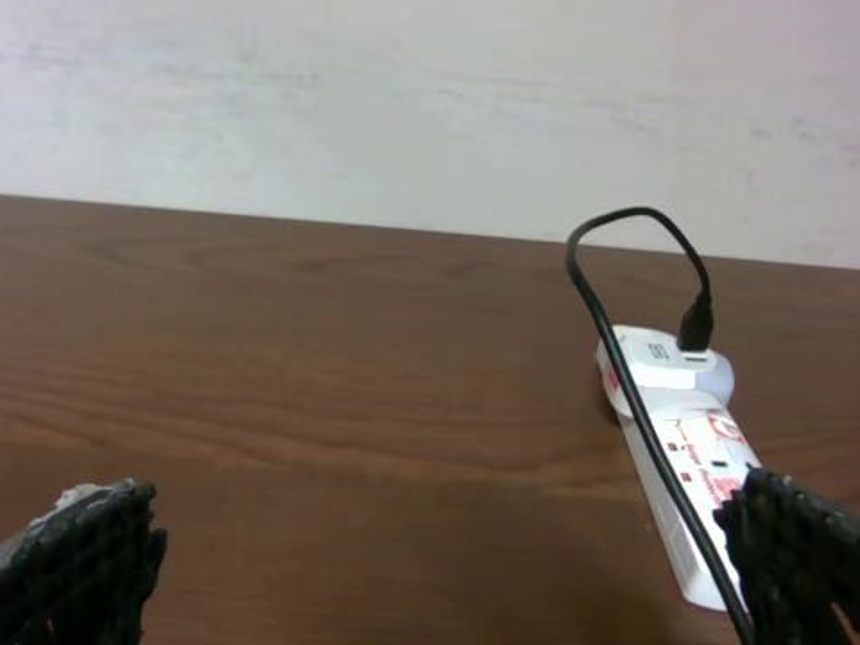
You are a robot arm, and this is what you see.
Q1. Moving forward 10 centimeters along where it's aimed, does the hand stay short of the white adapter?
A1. Yes.

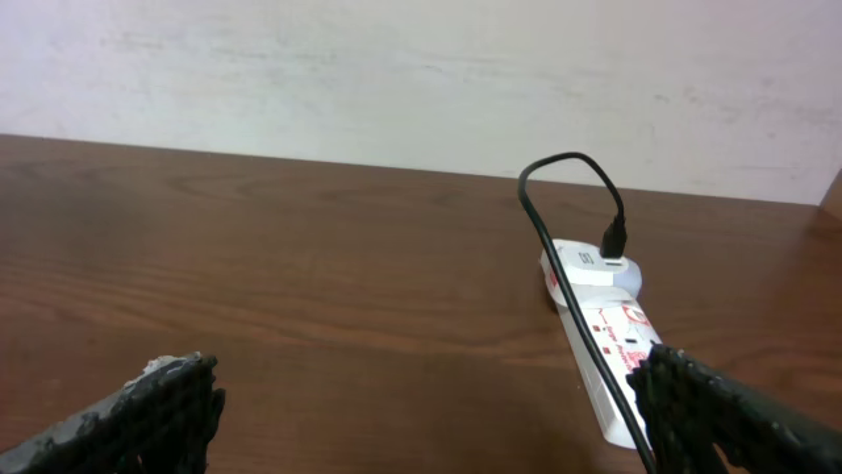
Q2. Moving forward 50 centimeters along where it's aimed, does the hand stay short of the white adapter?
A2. No.

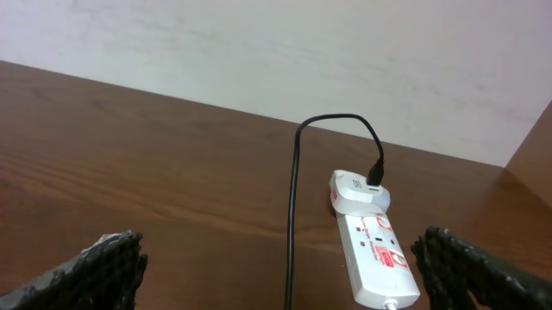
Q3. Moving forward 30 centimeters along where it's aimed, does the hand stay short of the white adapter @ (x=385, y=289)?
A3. No.

